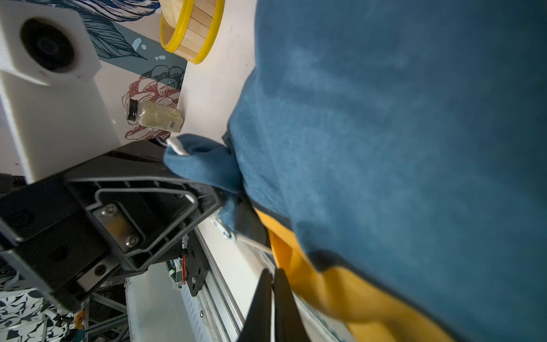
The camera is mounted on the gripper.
> please estimate depth for point 122,216
It's about 4.4 inches away.
> what is distance of point 119,64 to the camera
Somewhere near 17.9 inches.
> is point 200,16 further away than 20 inches from cam
Answer yes or no.
no
> depth of point 60,148
Roughly 4.2 inches from the viewpoint.
